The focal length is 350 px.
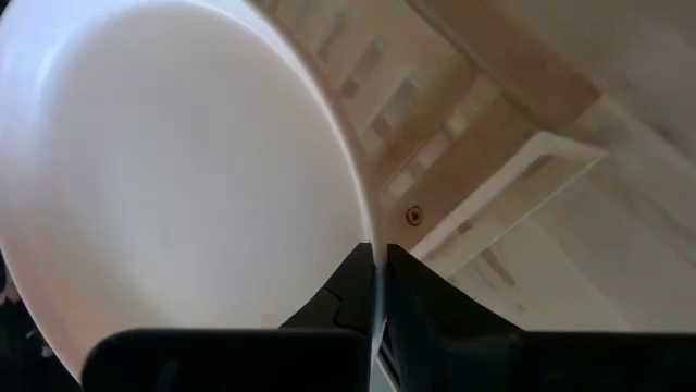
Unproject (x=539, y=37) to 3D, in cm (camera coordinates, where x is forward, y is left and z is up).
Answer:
(25.8, -14.0, 11.9)

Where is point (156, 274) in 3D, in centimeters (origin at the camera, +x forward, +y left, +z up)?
(16.2, 9.0, -3.5)

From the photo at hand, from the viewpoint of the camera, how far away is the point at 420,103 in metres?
0.139

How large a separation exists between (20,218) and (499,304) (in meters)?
0.316

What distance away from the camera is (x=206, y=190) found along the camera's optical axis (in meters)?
0.140

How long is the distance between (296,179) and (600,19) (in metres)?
0.244

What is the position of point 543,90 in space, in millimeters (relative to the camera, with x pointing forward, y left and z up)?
(259, -143, 80)

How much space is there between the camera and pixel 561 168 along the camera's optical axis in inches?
9.79

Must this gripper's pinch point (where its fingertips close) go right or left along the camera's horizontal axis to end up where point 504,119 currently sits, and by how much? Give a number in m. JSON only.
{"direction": "right", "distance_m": 0.042}

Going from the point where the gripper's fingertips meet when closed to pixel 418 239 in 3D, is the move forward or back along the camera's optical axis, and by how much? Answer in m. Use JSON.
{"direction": "forward", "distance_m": 0.035}

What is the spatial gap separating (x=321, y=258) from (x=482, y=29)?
0.257 meters

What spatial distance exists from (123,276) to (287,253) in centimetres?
9.5

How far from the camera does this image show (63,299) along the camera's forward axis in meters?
0.167

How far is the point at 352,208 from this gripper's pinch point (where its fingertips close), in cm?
1.9

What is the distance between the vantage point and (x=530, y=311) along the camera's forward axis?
274mm

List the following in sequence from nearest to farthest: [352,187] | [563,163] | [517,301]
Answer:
[352,187]
[563,163]
[517,301]

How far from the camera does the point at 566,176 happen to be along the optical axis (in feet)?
0.811

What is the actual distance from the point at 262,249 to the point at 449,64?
0.099 meters

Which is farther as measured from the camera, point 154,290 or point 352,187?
point 154,290

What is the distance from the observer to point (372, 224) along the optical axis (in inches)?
3.81

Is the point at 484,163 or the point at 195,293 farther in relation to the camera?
the point at 195,293

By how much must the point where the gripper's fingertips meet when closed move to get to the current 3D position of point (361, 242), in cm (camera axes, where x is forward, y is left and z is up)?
(0.3, 0.7, 0.5)

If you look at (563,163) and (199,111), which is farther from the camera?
(563,163)

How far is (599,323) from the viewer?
0.243m

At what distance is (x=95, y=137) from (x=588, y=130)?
29.1 cm

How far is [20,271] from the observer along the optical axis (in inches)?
6.44

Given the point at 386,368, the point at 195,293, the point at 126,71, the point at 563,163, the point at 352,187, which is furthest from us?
the point at 386,368
